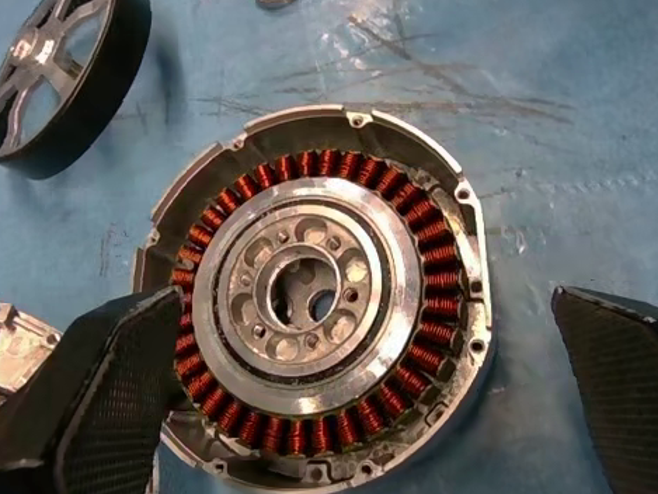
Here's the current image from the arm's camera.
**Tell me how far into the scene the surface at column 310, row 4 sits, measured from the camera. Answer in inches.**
roughly 7.9 inches

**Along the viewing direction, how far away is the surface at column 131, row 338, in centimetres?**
roughly 7.7 centimetres

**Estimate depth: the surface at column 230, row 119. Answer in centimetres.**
roughly 19.5 centimetres

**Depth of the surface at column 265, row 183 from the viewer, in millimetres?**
roughly 147 millimetres

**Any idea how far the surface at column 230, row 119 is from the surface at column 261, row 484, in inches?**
roughly 4.9 inches

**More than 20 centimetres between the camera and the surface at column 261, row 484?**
nope

